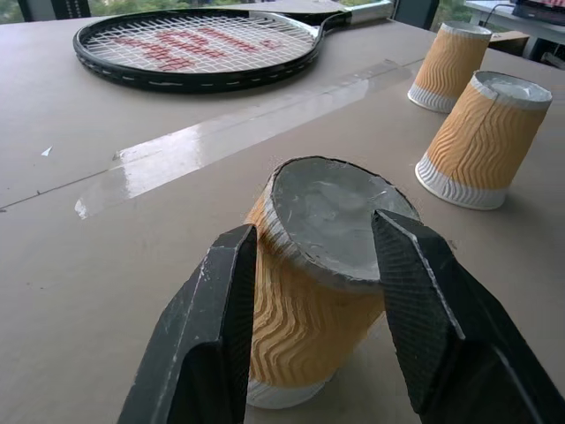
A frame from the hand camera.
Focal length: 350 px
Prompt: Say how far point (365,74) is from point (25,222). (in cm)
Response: 42 centimeters.

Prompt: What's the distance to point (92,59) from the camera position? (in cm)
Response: 37 centimeters.

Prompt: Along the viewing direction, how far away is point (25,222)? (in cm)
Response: 21 centimeters.

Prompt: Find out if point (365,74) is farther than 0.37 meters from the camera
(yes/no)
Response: Yes.

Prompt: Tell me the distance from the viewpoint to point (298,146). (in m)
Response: 0.31 meters.

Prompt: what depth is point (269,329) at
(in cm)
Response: 11 centimeters.

